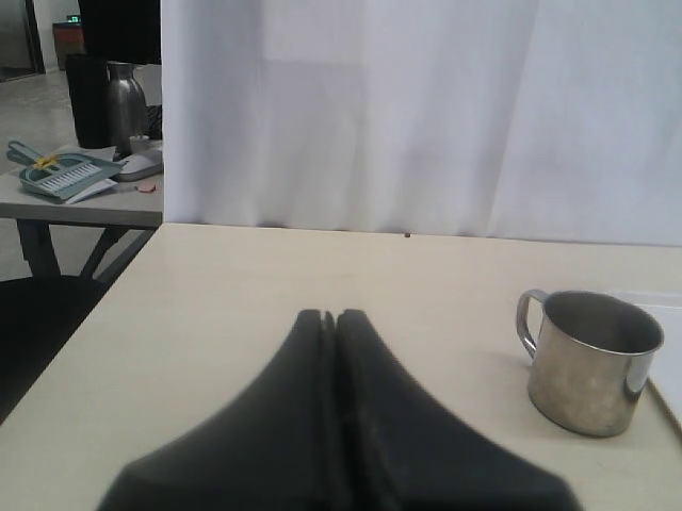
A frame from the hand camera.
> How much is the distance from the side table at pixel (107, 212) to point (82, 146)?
34.8 centimeters.
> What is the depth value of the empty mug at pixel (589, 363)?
36.8 centimeters.
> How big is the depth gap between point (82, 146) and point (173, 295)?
51.1 centimeters.
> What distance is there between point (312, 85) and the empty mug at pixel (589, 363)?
42.1 centimeters.
